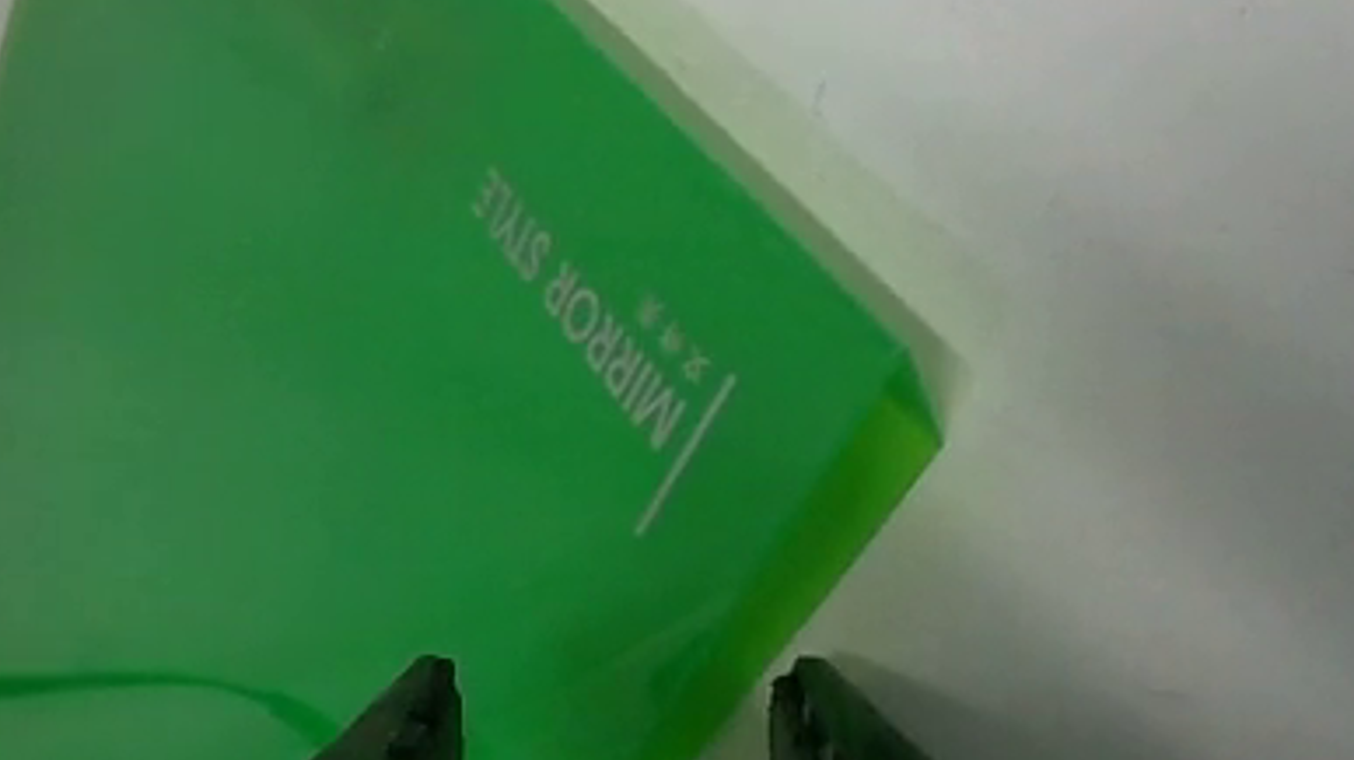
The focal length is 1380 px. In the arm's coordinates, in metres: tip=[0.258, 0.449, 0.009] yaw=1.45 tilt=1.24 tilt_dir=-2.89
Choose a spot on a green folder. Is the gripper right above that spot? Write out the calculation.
Green folder: pixel (362, 337)
Going straight down, the gripper lands at: (688, 693)
Error right in the image: about -0.068 m
Error up in the image: about 0.059 m
Image right, in the arm's axes = (cos(yaw), sin(yaw)) = (cos(1.45), sin(1.45)) = (0.121, 0.993)
Image up, in the arm's axes = (-sin(yaw), cos(yaw)) = (-0.993, 0.121)
Move = error right * image right + error up * image up = -0.068 * (0.121, 0.993) + 0.059 * (-0.993, 0.121) = (-0.067, -0.060) m
New position = tip + move = (0.258, 0.449) + (-0.067, -0.060) = (0.191, 0.389) m
Distance to move = sqrt((-0.067)^2 + (-0.060)^2) = 0.090 m
Lined up (within 0.02 m)? 0.090 >= 0.02, so no
